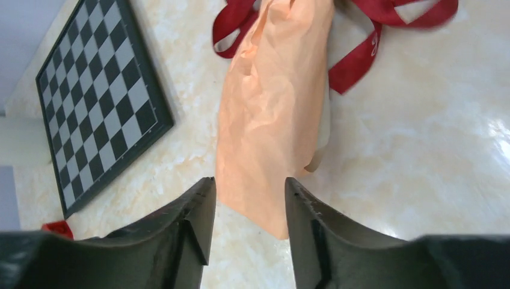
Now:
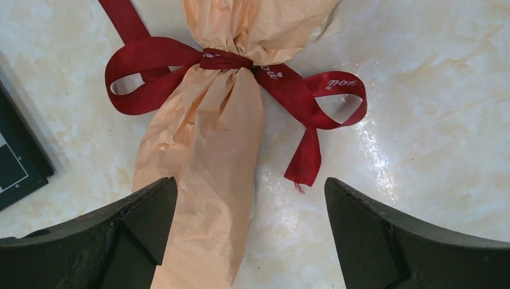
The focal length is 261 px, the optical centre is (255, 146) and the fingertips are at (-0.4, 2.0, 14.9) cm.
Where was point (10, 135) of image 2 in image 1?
[152, 91]
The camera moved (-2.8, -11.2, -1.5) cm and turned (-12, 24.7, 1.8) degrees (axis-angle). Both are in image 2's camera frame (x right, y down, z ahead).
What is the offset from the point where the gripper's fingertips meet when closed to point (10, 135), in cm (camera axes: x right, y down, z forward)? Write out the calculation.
Match in image 1: (152, 91)
Lens distortion: small
Without the rotation = (152, 91) rotated by (12, -24.7, -1.8) degrees = (-41, 4)
Parallax in y = 4 - 135 = -131 px
Pixels from centre = 4 - 146 = -142 px
Depth = (focal length * move down - pixels from centre * move ahead) / parallax = (261 * (-11.2) - (-142) * (-1.5)) / (-131) = (-2923.2 - 213) / (-131) = -3136.2 / (-131) = 23.9 cm
Right of the camera ~ -22.8 cm
Down from the camera ~ -1.0 cm
Offset = (right, down, depth) - fingertips = (-22.8, -1.0, 23.9) - (-0.4, 2.0, 14.9) = (-22.4, -3.0, 9.0) cm
Would closing now pinch that exact spot? no
